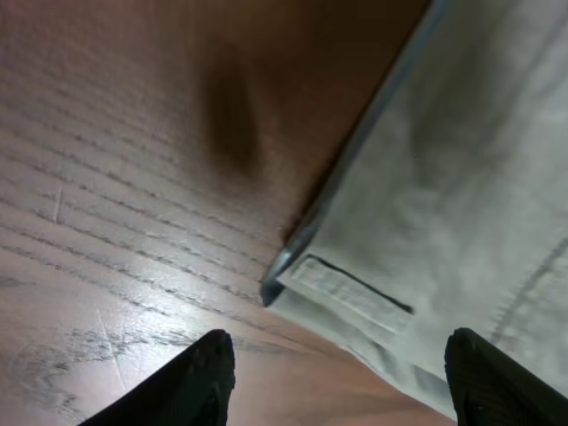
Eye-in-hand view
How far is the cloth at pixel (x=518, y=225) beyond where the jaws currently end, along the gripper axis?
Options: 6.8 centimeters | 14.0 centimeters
6.8 centimeters
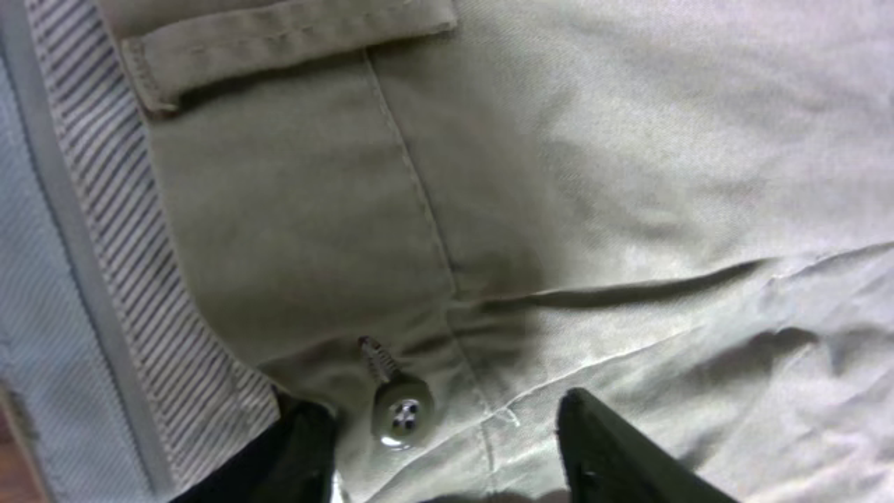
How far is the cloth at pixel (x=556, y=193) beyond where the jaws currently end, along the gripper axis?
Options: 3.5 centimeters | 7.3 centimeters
3.5 centimeters
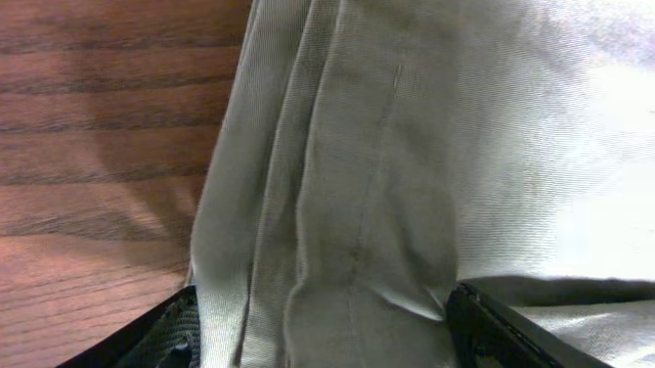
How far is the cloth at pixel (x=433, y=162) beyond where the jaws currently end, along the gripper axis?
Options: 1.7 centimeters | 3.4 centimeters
1.7 centimeters
